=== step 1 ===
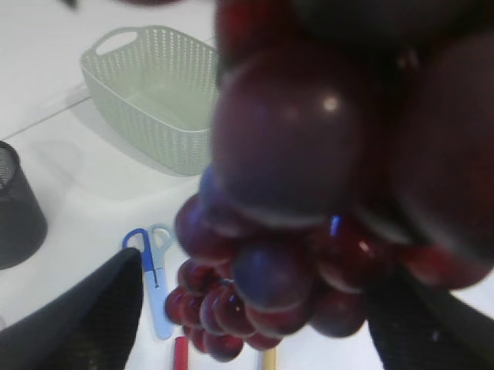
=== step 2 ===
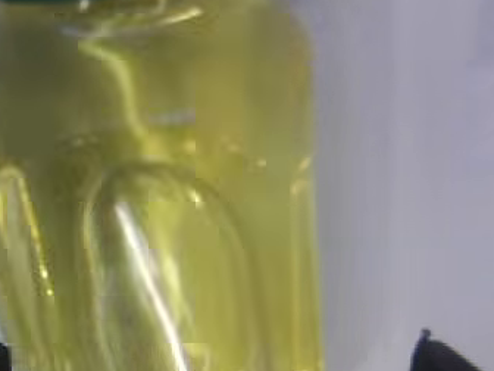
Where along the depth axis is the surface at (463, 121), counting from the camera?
About 17.2 cm.

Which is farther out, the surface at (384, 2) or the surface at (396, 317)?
The surface at (396, 317).

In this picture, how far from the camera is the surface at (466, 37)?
About 16.2 cm.

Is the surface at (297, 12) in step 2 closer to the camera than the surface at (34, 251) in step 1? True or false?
True.

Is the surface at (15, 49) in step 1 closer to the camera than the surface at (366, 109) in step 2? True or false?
False.

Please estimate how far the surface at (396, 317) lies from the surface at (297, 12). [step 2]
About 9.1 cm.

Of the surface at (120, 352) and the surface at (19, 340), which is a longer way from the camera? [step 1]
The surface at (120, 352).

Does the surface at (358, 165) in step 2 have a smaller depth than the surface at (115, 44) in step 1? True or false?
True.

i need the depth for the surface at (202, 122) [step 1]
About 54.1 cm.

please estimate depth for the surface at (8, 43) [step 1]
About 61.3 cm.

